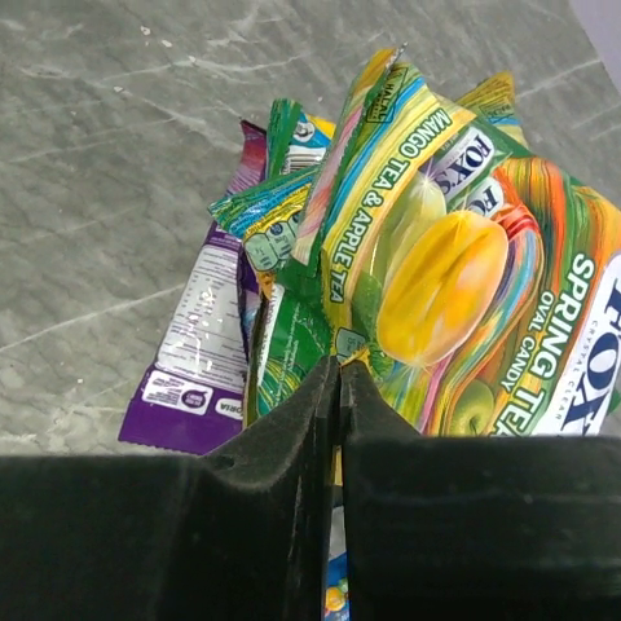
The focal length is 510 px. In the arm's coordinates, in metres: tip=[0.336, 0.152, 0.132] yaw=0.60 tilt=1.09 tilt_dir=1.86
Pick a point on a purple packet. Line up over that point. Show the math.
Purple packet: at (186, 404)
Going straight down, the gripper lands at: (239, 365)
Error right in the picture ≈ -0.022 m
Error up in the picture ≈ -0.018 m
Picture right, in the arm's axes = (cos(yaw), sin(yaw)) = (cos(0.60), sin(0.60)) = (0.825, 0.565)
Picture up, in the arm's axes = (-sin(yaw), cos(yaw)) = (-0.565, 0.825)
Move = error right × picture right + error up × picture up = -0.022 × (0.825, 0.565) + (-0.018) × (-0.565, 0.825) = (-0.008, -0.027) m
New position = tip + move = (0.336, 0.152) + (-0.008, -0.027) = (0.328, 0.125) m
Distance to move = √((-0.008)² + (-0.027)²) = 0.028 m
Lined up before the move (within 0.02 m)? 0.028 ≥ 0.02, so no
